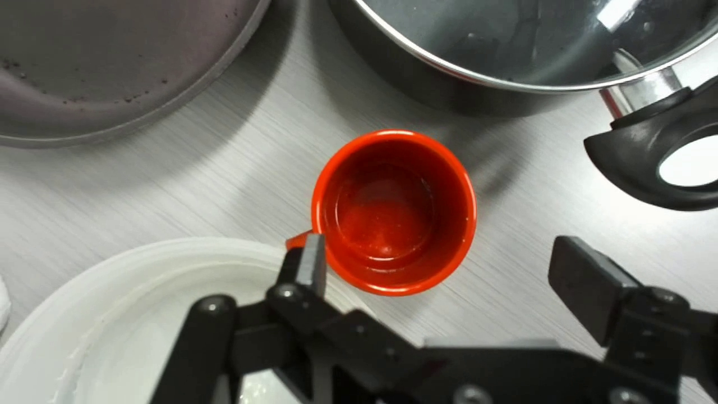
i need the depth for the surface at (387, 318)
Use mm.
309 mm from the camera.
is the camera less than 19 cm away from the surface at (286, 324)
Yep.
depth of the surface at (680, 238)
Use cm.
I'd estimate 30.2 cm.
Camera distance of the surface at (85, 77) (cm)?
31.3 cm from the camera.
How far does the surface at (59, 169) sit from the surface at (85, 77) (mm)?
Roughly 75 mm in a straight line.
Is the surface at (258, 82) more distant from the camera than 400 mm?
Nope.
